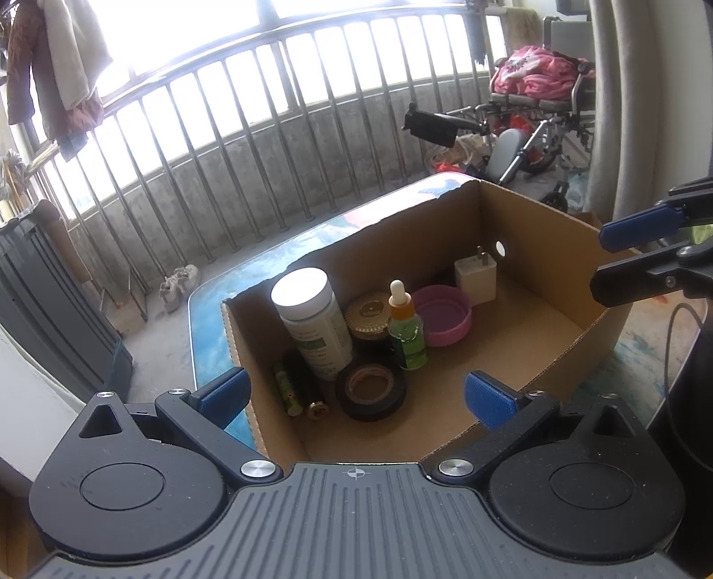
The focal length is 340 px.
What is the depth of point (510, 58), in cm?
102.7
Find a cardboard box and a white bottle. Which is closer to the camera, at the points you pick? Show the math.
Cardboard box: at (543, 334), depth ≈ 29.7 cm
White bottle: at (303, 298), depth ≈ 26.4 cm
Compare the depths: 26.4 < 29.7
Closer to the camera: white bottle
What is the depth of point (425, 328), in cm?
32.8
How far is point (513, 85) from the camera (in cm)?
102.8
